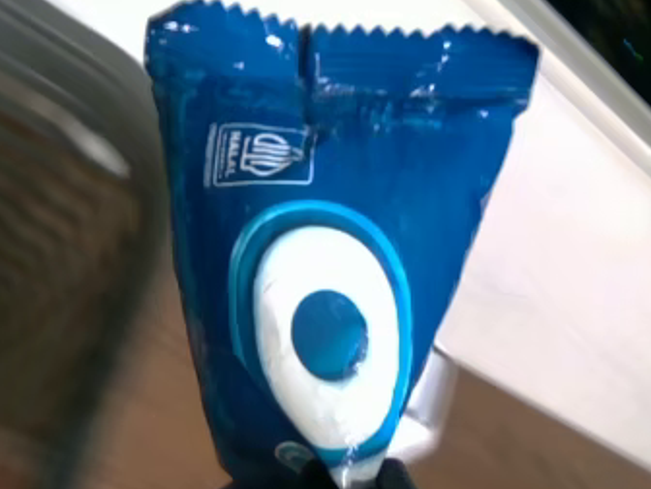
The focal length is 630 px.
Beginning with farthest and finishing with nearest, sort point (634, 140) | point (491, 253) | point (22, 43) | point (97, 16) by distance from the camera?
point (491, 253) → point (634, 140) → point (97, 16) → point (22, 43)

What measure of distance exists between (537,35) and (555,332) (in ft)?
1.264

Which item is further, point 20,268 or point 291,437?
point 20,268

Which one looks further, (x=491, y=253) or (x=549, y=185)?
(x=491, y=253)

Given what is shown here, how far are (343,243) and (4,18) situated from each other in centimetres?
29.0

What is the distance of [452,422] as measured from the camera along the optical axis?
764 millimetres

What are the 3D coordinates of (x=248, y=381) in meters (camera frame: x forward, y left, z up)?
(0.084, 0.010, -0.018)

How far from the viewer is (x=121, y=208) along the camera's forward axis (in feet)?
1.191

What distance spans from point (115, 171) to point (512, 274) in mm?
449

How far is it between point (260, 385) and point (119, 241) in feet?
1.020

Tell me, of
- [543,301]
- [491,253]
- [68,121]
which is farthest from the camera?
[543,301]

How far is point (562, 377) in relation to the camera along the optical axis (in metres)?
0.809

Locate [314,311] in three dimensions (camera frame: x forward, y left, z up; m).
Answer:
(0.084, 0.001, -0.009)

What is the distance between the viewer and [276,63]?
9.4cm

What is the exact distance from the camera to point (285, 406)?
82mm

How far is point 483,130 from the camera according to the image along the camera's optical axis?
9.5 cm

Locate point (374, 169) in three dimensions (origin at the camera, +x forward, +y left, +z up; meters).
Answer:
(0.091, -0.007, 0.011)

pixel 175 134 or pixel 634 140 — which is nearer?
pixel 175 134

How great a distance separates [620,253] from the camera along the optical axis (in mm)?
620

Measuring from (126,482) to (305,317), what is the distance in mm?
482

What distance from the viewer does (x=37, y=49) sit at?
0.314 meters

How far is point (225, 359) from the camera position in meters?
0.085

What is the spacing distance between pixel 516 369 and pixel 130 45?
1.949 ft
